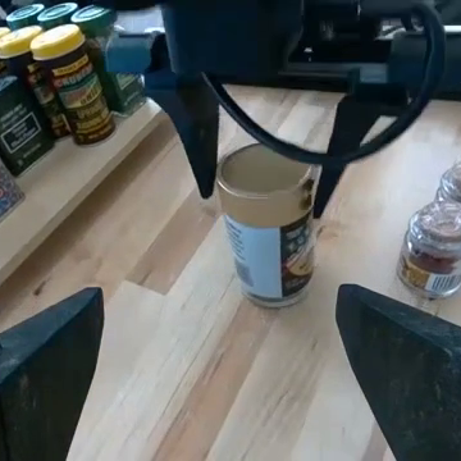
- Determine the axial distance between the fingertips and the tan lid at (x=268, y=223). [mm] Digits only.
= 135
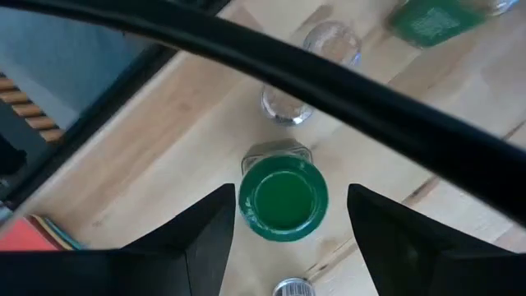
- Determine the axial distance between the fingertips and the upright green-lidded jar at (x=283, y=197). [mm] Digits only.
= 15
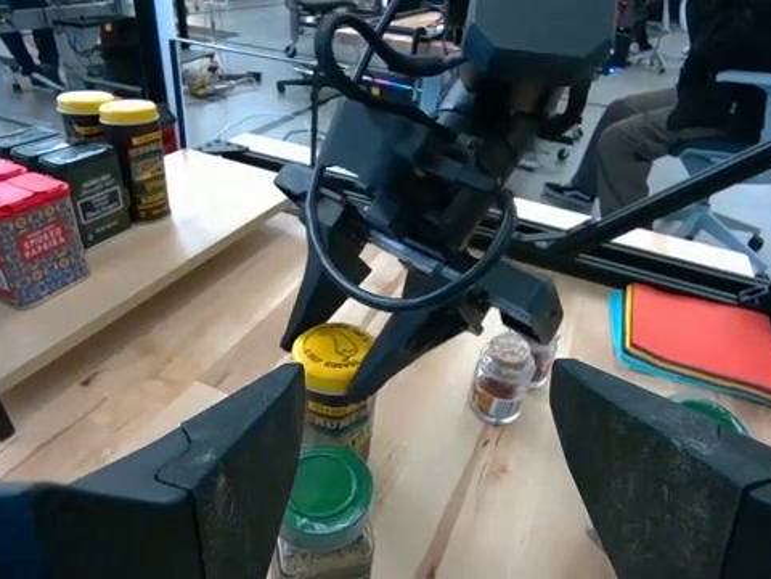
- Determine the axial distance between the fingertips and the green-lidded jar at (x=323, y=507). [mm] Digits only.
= 70
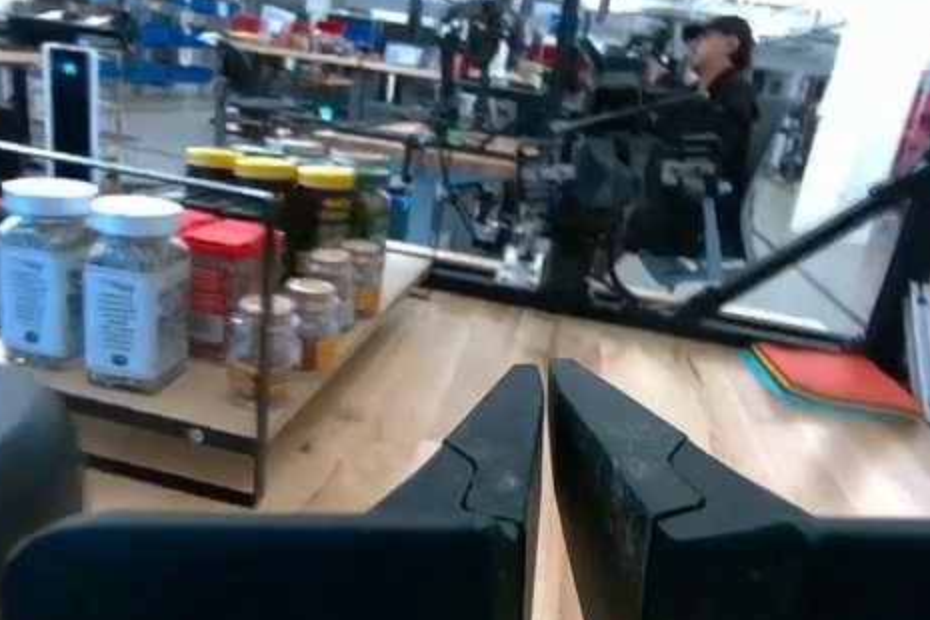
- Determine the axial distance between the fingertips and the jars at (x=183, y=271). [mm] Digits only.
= 261
